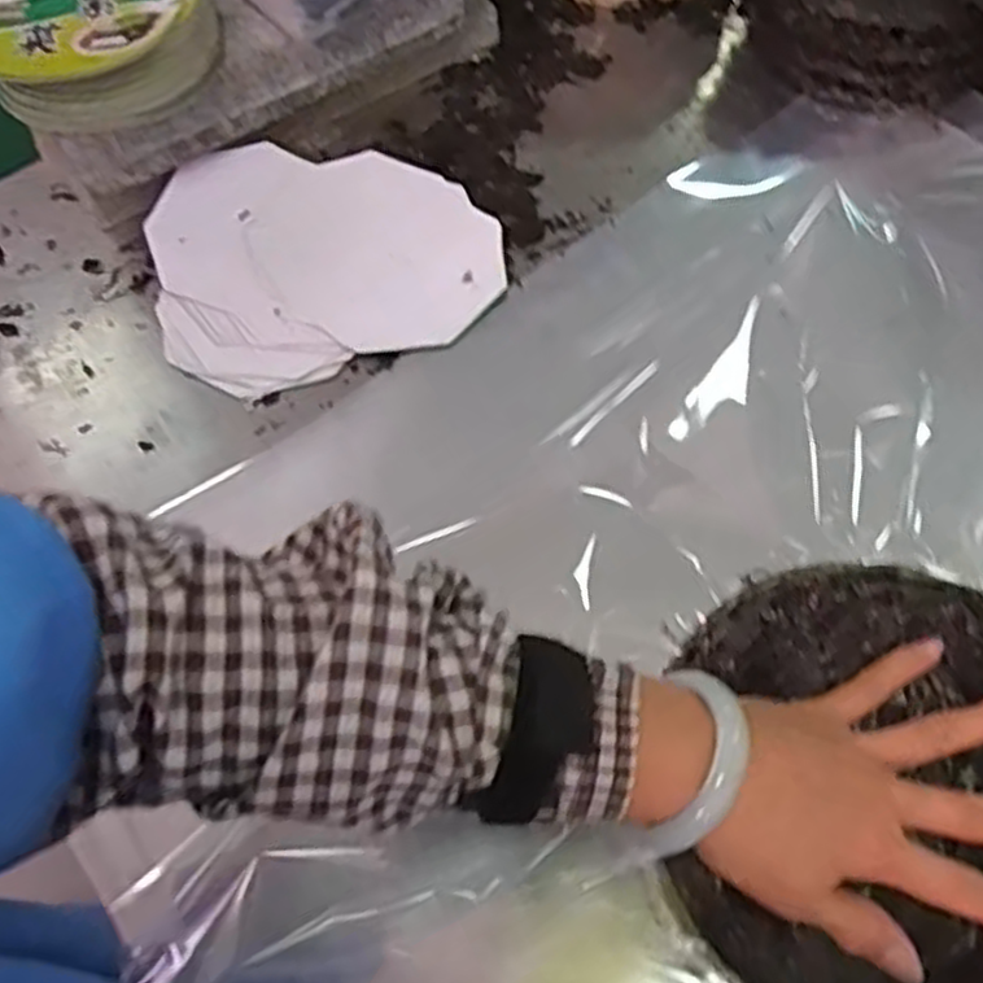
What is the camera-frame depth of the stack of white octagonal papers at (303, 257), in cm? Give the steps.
Edge pixels: (154, 271), (506, 271)
Physical span parallel to the image plane ≈ 23.6 cm
Apparent span = 506 - 154 = 352 px
Focal length ≈ 930 px
Depth = focal length · physical span / apparent span = 930 · 23.6 / 352 = 62.4 cm
